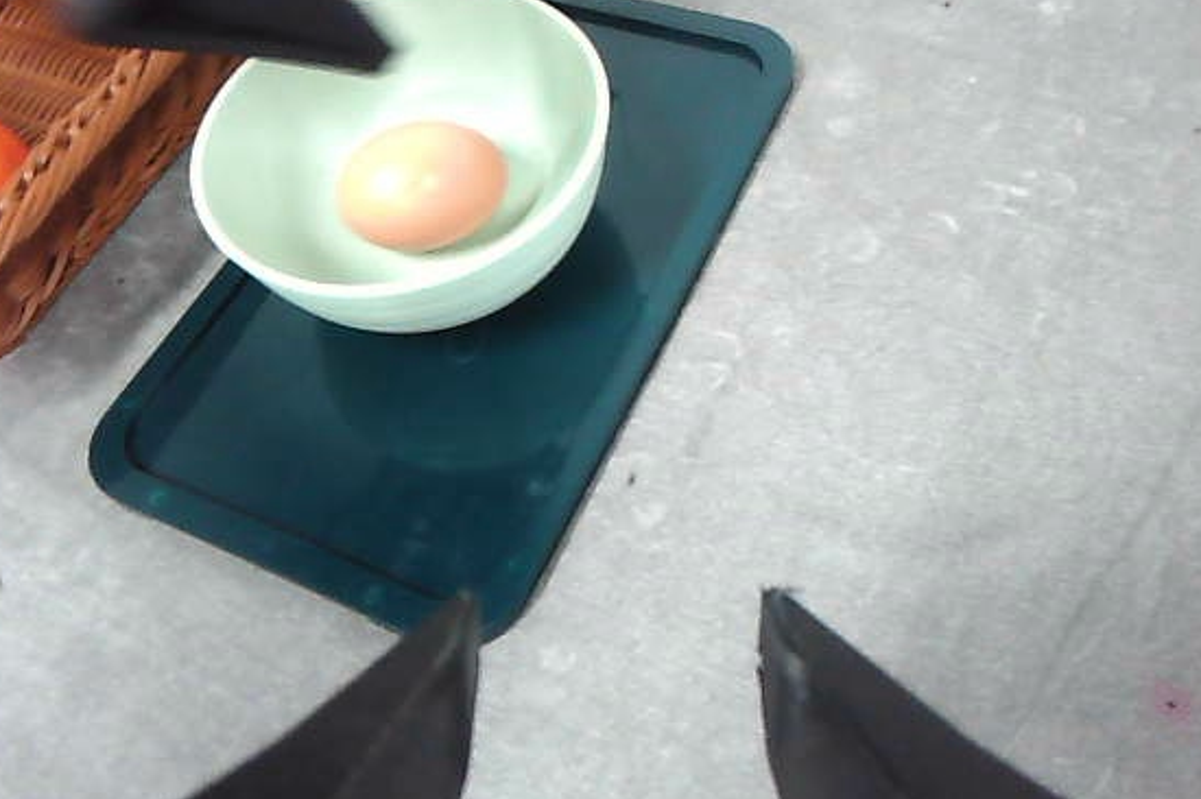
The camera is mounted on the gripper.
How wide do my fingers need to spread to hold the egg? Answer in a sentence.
Width-wise, the egg comes in at 6.1 cm.

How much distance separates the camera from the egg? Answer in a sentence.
The depth of the egg is 33.0 cm.

